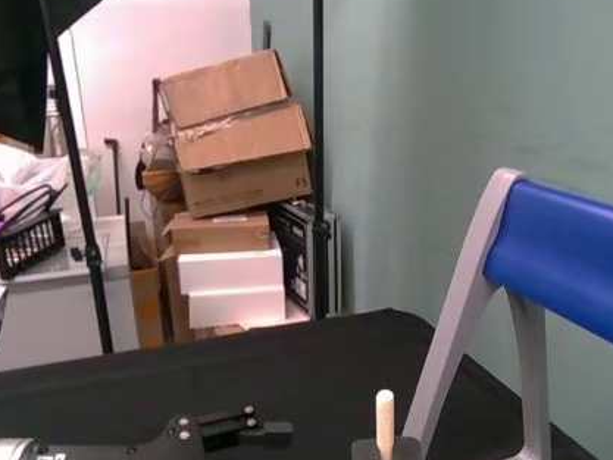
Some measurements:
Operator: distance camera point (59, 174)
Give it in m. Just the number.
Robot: 1.29
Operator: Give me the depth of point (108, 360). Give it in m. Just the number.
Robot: 0.70
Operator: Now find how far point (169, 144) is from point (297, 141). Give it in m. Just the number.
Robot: 0.48
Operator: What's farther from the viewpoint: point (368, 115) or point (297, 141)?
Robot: point (297, 141)
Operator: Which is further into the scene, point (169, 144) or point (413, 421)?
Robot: point (169, 144)
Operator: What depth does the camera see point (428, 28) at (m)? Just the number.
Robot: 1.20
